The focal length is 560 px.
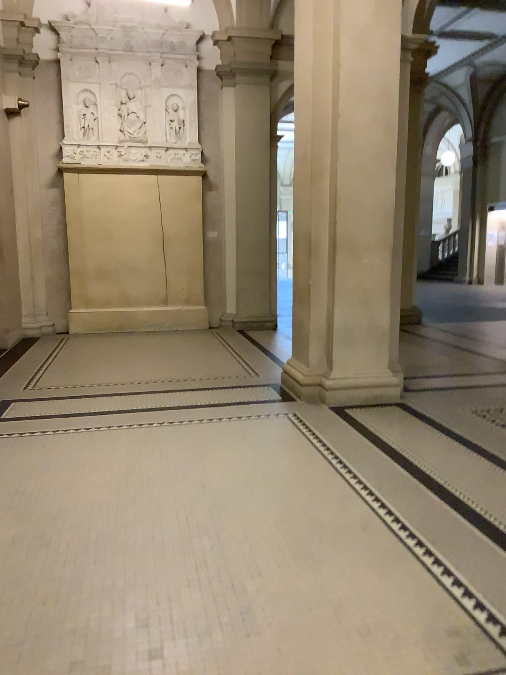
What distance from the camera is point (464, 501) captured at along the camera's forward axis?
121 inches

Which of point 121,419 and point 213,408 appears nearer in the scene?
point 121,419

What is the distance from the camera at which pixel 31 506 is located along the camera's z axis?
3045 millimetres

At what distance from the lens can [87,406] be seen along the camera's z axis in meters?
4.78

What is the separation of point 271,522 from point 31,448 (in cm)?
196

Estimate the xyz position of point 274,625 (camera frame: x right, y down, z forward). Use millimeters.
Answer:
(75, 1081, 2096)

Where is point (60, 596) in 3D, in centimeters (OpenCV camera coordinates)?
(-78, 105, 227)

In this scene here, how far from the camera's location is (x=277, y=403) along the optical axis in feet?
16.3

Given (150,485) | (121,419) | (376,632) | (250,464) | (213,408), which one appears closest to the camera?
(376,632)

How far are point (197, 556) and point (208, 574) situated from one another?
0.51 feet

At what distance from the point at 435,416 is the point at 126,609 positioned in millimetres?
3150

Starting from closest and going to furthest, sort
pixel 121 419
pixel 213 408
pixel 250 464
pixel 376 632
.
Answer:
pixel 376 632 < pixel 250 464 < pixel 121 419 < pixel 213 408

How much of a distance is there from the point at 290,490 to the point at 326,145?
114 inches

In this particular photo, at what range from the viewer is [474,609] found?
217cm

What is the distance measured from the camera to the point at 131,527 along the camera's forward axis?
281cm

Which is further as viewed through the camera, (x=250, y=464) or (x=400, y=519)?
(x=250, y=464)

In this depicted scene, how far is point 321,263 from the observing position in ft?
15.6

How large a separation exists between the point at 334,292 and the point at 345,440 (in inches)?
56.5

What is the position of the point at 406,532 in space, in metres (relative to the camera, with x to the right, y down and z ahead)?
(0.74, 0.96, 2.74)

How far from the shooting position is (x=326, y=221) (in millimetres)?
4758

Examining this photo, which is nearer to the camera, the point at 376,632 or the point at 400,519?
the point at 376,632

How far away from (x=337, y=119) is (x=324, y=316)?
1.66 metres

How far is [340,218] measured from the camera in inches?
190
